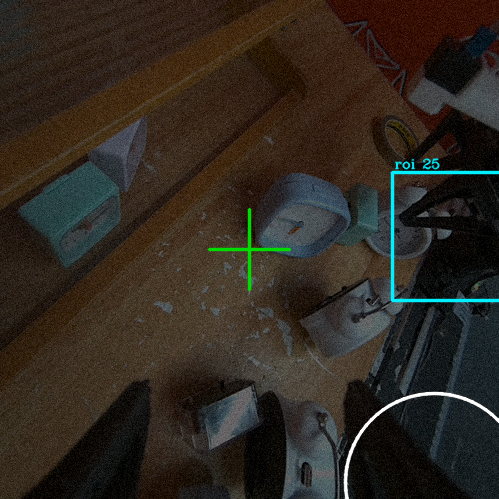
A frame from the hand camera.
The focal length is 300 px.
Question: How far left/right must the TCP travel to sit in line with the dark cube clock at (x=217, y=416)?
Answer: Looks like 0.8 in left.

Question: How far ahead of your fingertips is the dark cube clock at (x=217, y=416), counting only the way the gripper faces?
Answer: Still 3.0 in.

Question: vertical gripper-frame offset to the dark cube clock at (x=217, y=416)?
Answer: Should be 5.2 in down.

